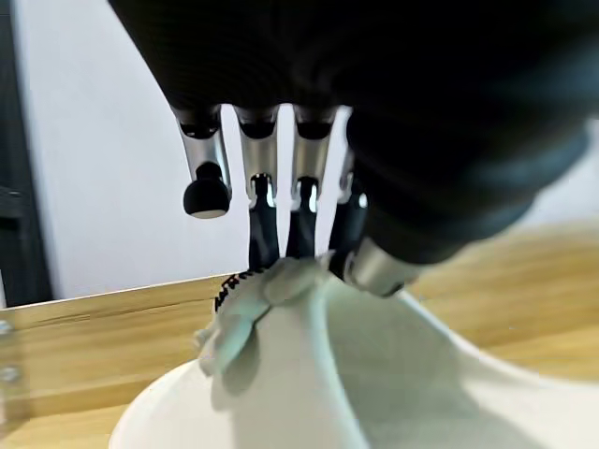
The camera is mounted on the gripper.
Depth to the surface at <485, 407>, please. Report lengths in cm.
8.5

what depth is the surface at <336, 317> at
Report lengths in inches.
3.6

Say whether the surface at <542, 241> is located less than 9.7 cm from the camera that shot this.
No

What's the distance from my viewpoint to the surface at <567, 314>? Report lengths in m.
0.165

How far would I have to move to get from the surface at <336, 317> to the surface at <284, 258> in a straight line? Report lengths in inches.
1.0

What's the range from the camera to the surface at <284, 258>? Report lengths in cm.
8.7

